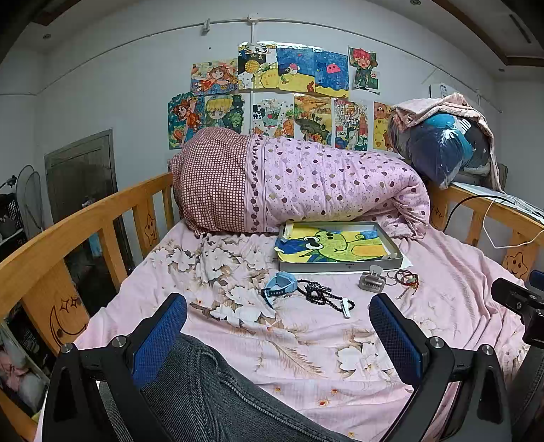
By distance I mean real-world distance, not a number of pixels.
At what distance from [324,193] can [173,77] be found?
1.25 m

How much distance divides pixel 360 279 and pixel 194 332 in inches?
14.86

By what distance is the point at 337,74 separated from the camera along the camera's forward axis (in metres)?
1.18

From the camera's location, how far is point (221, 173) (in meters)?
0.70

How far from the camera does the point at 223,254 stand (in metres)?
0.62

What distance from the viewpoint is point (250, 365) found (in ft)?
0.88

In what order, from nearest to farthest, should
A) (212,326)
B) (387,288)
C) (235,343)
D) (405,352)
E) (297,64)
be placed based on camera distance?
(405,352)
(235,343)
(212,326)
(387,288)
(297,64)

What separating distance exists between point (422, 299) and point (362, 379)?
26.3 centimetres

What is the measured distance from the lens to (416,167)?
73.3cm

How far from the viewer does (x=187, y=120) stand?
119.8 cm

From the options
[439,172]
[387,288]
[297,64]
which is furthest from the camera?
[297,64]

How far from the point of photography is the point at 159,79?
107.3 cm

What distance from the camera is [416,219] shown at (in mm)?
655

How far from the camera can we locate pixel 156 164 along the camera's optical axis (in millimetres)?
1269

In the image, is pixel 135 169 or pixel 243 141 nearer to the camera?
pixel 243 141

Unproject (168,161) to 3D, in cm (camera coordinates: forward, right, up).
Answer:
(127.0, -67.5, 39.8)

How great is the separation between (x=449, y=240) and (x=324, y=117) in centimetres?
106.5

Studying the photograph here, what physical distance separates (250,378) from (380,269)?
1.226 ft

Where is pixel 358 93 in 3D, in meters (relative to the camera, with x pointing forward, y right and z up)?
(1.241, 0.596, 0.896)

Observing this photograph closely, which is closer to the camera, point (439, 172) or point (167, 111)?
point (439, 172)

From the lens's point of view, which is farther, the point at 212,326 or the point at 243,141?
the point at 243,141

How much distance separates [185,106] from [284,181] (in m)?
0.96

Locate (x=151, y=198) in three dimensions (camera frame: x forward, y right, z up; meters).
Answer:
(0.629, -0.394, 0.078)
